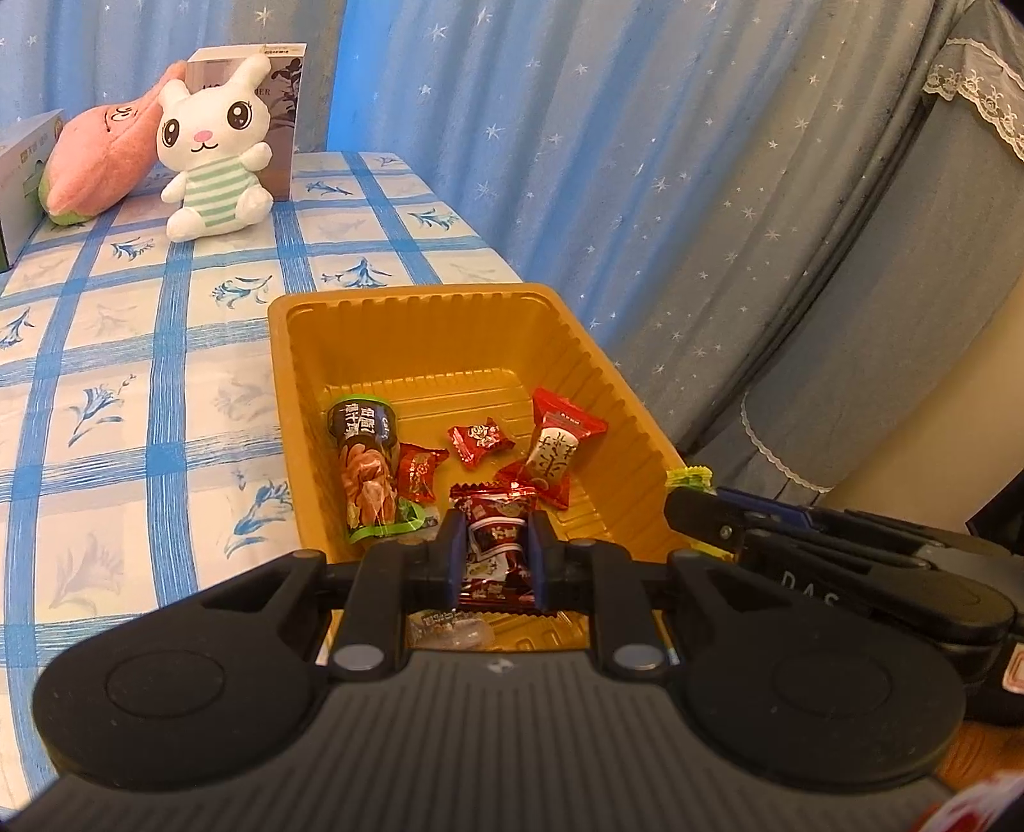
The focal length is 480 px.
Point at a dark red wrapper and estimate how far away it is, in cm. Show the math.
Position in the image: (474, 440)
Edges: (456, 451), (499, 427)
Size in pixels = √((499 − 456)² + (451 − 427)²) = 49 px
Real size ≈ 3.3 cm
Depth = focal length × real size ÷ size in pixels = 480 × 3.3 ÷ 49 = 32.3 cm
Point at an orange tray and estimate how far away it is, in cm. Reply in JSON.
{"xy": [464, 353], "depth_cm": 36.7}
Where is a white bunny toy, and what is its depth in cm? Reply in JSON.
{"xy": [211, 134], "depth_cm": 34.2}
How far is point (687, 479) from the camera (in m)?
0.204
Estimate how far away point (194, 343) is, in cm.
31.9
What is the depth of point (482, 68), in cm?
60.9
